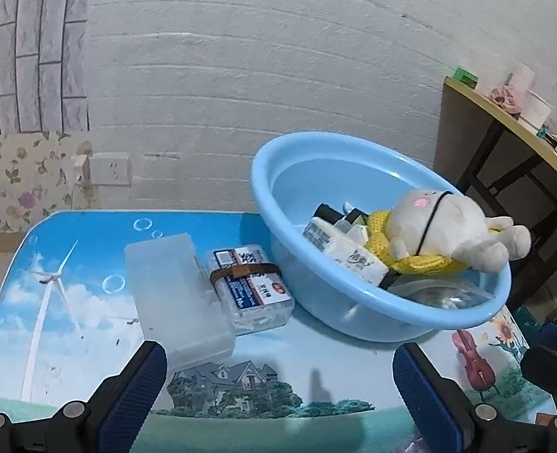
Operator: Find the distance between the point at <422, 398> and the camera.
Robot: Looks like 7.9 centimetres.
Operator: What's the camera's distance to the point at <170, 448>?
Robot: It's roughly 15.1 centimetres from the lens.
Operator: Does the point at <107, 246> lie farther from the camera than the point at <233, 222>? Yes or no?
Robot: No.
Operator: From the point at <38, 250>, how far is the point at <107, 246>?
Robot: It's about 7.9 centimetres.
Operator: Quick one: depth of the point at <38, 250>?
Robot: Estimated at 24.4 centimetres.
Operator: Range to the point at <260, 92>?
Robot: It's roughly 67.8 centimetres from the lens.
